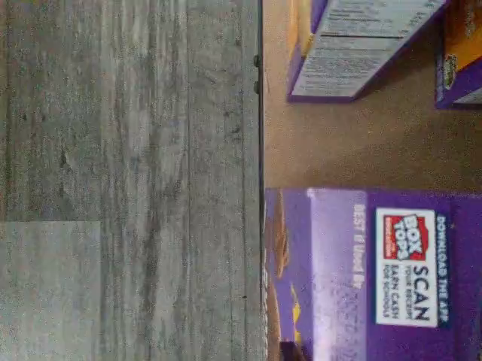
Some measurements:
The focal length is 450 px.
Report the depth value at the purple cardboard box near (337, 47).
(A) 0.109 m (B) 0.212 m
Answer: B
